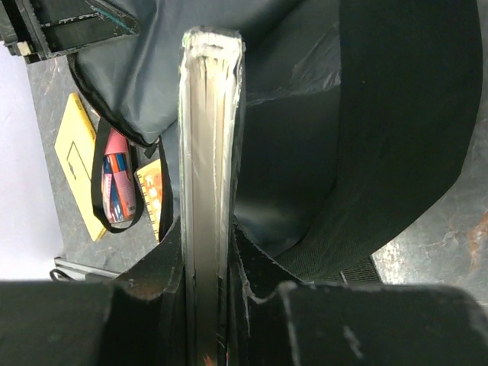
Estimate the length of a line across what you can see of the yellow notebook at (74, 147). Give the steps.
True span ≈ 22.1 cm
Endpoints: (69, 95), (83, 219)
Span in pixels = √((83 - 69)² + (219 - 95)²) = 125 px
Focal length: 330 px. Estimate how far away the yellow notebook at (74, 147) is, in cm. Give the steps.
Depth = focal length × true span / span in pixels = 330 × 22.1 / 125 = 58.3 cm
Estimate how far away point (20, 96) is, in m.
0.80
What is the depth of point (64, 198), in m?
0.70
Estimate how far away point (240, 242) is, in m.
0.11
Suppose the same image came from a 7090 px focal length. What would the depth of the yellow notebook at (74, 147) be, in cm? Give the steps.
Depth = focal length × true span / span in pixels = 7090 × 22.1 / 125 = 1253.5 cm
